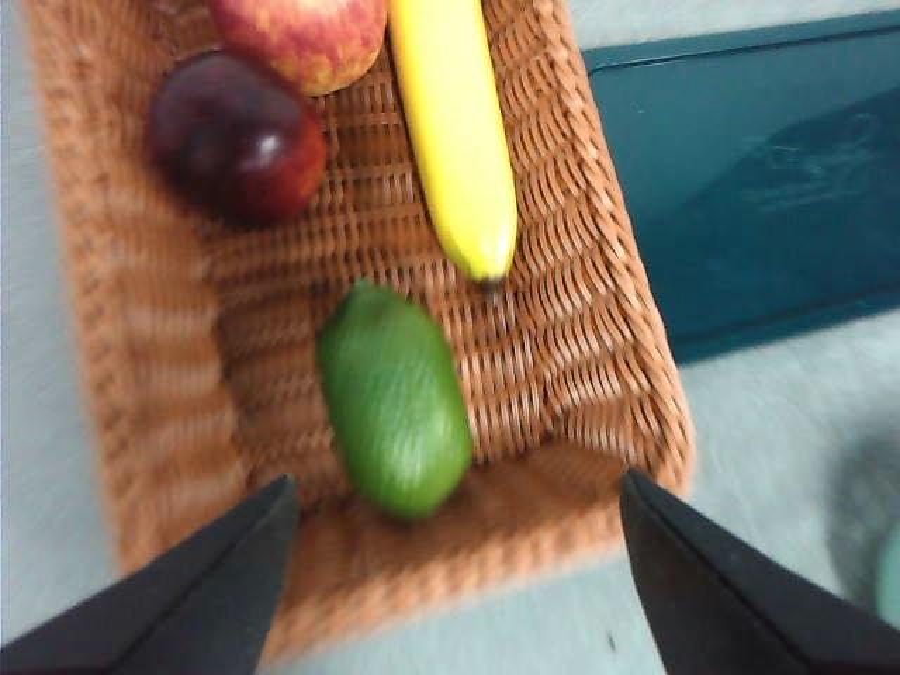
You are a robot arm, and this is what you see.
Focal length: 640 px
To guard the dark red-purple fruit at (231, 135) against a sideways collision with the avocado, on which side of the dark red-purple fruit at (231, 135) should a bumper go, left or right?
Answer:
right
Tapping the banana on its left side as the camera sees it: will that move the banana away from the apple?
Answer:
yes
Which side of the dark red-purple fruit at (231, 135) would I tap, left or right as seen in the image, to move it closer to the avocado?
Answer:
left
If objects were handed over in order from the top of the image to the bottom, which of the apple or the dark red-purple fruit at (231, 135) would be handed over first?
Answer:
the apple
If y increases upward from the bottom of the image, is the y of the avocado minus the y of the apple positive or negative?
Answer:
negative
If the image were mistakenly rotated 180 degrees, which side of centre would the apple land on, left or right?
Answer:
right
